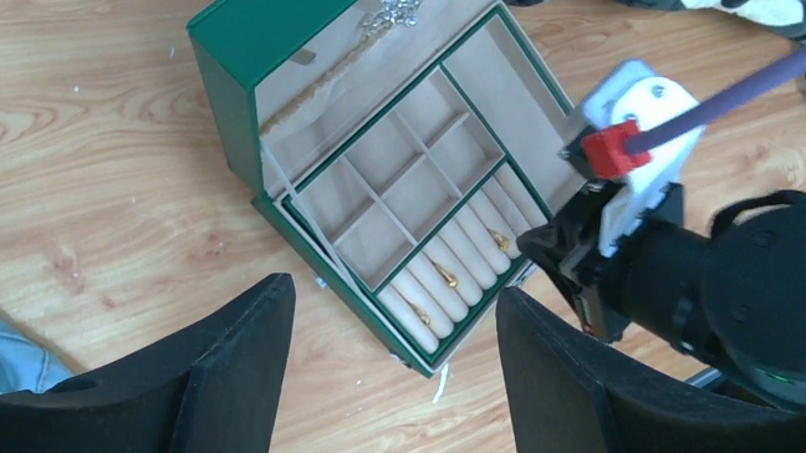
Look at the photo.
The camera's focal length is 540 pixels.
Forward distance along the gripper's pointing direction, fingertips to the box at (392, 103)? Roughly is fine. 0.21 m
